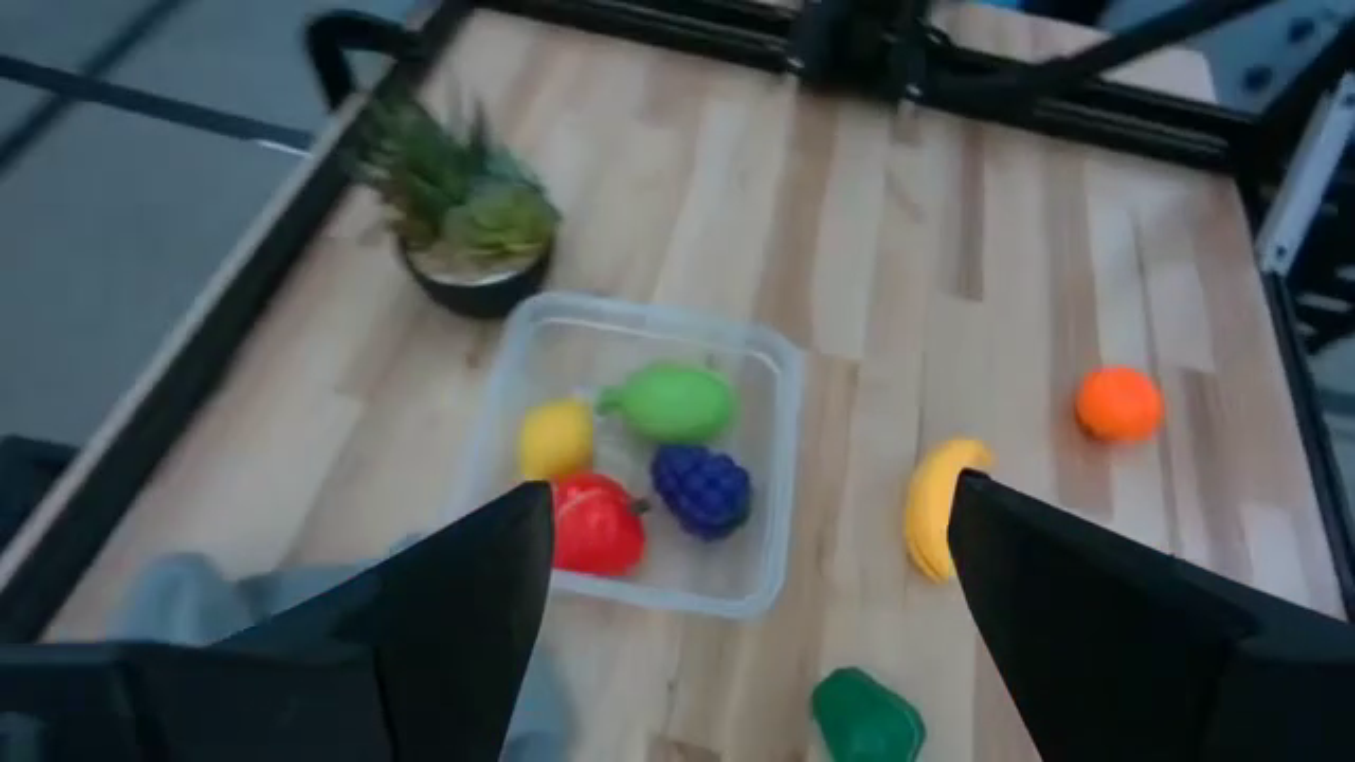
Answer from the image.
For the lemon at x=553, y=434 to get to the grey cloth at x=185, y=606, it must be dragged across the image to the left.
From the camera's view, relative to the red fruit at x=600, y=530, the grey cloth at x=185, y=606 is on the left.
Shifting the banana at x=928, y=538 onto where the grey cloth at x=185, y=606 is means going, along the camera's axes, 14 inches to the left, 0 inches down and 4 inches back.
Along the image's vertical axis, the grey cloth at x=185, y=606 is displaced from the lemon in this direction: down.
